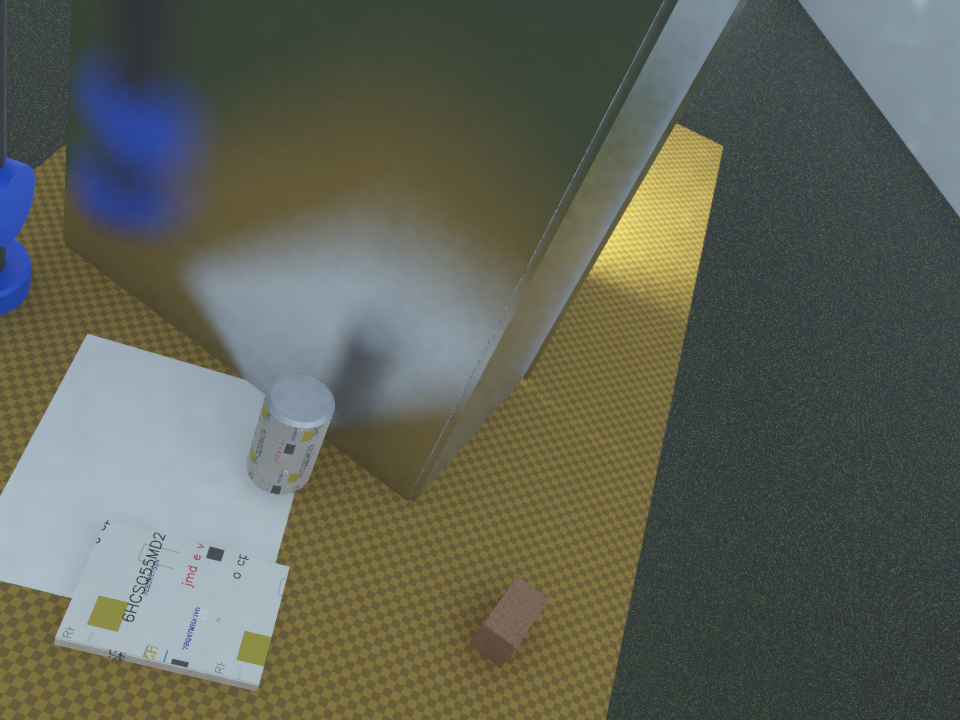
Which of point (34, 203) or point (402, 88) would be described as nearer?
point (402, 88)

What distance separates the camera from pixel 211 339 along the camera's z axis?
105.4 centimetres

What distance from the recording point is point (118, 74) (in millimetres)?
907

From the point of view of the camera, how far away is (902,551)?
7.695 feet

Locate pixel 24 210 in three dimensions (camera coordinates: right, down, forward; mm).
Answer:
(-457, -150, 968)

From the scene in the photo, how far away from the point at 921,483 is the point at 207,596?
2.18 metres

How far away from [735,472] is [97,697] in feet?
5.88

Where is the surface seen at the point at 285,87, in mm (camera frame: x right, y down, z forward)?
(-163, -229, 812)

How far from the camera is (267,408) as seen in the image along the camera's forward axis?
90.3cm

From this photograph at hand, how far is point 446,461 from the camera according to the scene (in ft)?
3.45

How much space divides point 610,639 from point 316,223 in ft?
1.70

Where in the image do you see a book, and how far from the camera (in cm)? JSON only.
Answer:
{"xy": [175, 606], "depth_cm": 85.7}

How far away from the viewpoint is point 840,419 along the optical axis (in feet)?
8.52

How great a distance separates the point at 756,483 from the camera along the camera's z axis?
2.33 m

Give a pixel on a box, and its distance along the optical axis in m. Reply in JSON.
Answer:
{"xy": [508, 622], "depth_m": 0.922}

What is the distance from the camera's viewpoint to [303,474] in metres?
0.97

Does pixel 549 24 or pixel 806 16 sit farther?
pixel 806 16

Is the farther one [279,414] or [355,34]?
[279,414]

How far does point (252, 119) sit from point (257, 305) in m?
0.21
